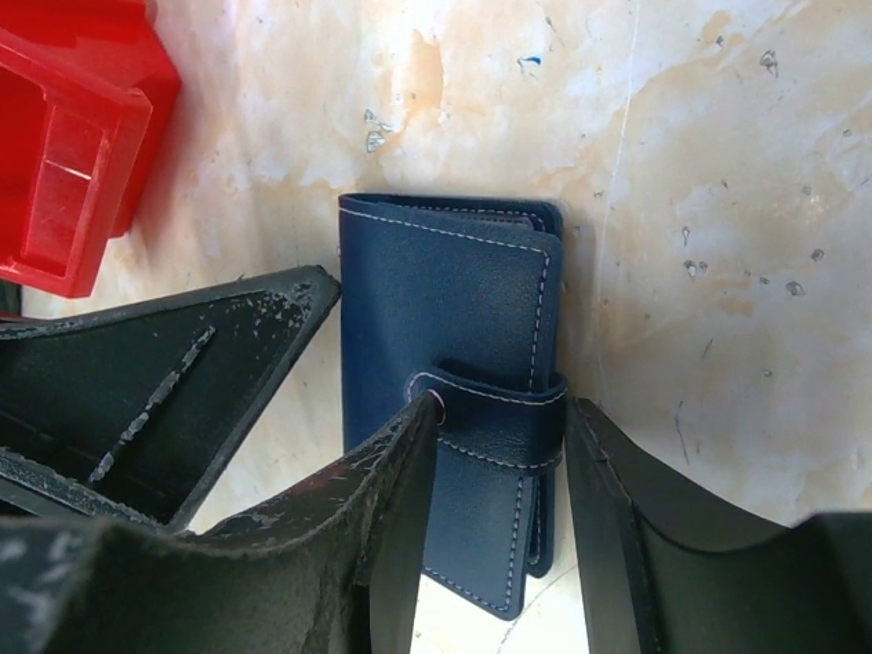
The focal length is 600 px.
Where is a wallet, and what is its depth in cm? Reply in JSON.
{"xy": [451, 261], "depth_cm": 14.5}
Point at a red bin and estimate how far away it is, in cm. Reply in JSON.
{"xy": [57, 84], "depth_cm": 18.9}
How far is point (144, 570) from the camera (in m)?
0.036
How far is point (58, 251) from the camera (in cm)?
24.5
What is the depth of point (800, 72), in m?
0.107
